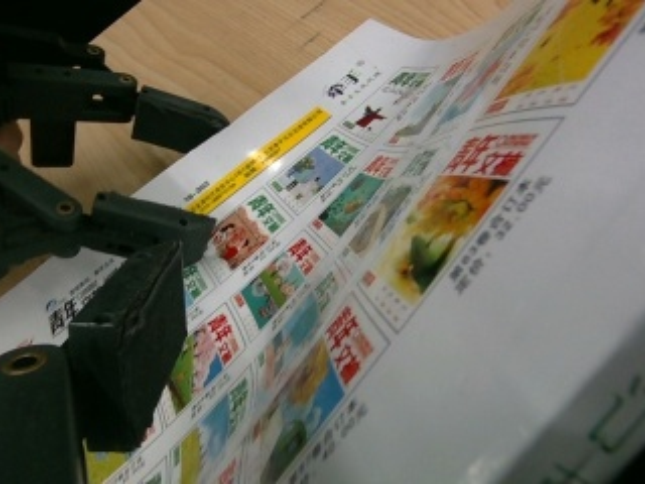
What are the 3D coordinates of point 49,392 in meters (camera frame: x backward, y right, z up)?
(-0.061, -0.040, -0.022)

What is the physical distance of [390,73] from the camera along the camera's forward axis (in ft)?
0.670

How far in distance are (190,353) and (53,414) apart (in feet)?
0.346

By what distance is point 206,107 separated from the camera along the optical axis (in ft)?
0.649

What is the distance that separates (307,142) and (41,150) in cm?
12.5

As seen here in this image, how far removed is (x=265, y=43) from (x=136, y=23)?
12.8cm

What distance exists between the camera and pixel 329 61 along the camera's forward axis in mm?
216

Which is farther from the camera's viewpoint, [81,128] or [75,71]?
[81,128]

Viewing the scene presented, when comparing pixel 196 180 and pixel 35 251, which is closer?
pixel 35 251

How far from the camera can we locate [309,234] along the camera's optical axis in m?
0.170

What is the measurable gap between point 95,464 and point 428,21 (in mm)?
237

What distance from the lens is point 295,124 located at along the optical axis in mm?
200

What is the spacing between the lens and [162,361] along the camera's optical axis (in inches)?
3.31

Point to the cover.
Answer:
(462,202)

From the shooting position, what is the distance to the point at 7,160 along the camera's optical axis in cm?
13.3

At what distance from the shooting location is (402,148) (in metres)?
0.167

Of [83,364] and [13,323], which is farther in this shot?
[13,323]

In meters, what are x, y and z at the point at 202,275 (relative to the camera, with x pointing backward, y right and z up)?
(-0.174, -0.049, -0.014)
